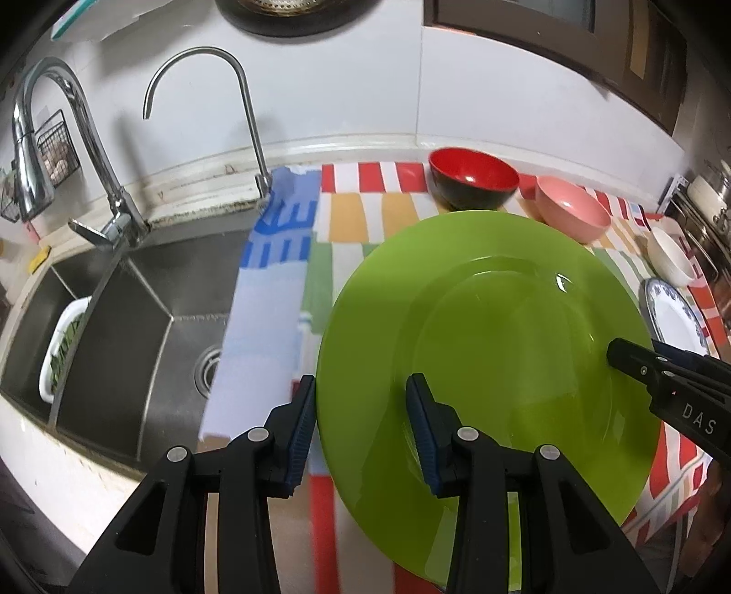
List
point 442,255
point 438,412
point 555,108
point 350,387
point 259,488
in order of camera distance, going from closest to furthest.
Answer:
point 259,488 < point 438,412 < point 350,387 < point 442,255 < point 555,108

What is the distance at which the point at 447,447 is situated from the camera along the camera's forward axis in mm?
72

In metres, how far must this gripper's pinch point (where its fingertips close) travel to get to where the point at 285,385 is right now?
0.085

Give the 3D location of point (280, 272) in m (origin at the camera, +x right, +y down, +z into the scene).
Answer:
(-0.080, -0.037, 0.266)

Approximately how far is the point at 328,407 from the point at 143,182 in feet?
1.716

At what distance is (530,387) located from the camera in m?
0.123

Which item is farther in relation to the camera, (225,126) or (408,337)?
(225,126)

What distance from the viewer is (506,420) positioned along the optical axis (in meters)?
0.116

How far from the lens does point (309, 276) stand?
248 millimetres

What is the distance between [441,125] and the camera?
1.091ft

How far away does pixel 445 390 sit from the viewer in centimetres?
12.3

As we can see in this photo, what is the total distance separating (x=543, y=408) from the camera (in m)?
0.118

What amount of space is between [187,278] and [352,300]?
15.30 inches

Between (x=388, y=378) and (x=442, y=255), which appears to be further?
(x=442, y=255)

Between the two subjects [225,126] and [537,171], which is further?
[537,171]

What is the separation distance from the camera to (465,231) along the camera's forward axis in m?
0.158

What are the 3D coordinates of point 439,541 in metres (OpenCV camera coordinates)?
(0.030, 0.090, 0.079)

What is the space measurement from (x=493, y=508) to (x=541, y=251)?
15.9 cm

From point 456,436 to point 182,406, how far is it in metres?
0.454

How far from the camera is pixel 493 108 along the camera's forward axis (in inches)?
11.79

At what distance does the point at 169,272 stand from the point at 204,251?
0.306 feet

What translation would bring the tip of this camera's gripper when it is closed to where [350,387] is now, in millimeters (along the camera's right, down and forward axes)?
(-4, -4, -21)

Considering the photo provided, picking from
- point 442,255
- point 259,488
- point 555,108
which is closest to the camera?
point 259,488

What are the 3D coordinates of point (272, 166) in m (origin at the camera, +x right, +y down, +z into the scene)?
(-0.134, -0.214, 0.363)

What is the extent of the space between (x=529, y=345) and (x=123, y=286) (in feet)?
1.725

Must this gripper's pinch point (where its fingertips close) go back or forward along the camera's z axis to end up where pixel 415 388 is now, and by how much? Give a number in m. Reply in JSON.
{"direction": "back", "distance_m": 0.027}

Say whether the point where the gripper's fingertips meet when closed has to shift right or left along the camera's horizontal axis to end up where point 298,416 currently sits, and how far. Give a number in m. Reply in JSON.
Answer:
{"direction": "left", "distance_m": 0.021}
